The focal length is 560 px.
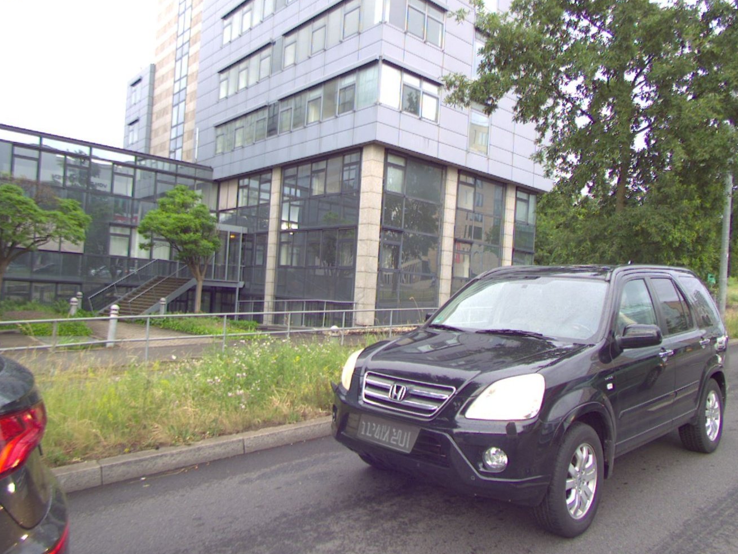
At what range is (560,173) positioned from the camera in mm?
15537

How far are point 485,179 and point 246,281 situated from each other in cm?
1435

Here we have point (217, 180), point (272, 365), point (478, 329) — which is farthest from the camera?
point (217, 180)

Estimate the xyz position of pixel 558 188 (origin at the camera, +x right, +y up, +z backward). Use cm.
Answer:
(521, 236, -1585)

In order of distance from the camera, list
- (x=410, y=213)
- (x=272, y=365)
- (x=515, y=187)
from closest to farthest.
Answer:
(x=272, y=365) → (x=410, y=213) → (x=515, y=187)

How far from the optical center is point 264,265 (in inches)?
1202

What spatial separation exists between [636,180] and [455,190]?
12853 mm

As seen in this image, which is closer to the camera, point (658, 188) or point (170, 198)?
point (658, 188)

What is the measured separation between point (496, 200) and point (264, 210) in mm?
12594

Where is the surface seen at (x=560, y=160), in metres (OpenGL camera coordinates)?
(5.05, 2.97, -15.24)

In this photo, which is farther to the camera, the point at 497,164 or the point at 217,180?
the point at 217,180

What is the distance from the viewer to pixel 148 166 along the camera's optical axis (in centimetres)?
3213

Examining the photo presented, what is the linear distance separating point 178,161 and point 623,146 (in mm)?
27110

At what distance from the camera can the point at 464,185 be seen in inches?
1170

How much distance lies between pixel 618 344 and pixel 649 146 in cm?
1155

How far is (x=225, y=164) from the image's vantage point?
33.7 m

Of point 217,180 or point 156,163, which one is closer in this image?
point 156,163

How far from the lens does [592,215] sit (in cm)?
1293

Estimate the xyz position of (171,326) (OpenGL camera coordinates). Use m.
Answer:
(-8.39, -2.01, -23.19)

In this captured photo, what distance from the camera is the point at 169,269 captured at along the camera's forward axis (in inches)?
1305

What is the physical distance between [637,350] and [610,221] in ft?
32.1

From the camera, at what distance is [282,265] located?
2931cm

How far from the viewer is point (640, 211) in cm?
1280
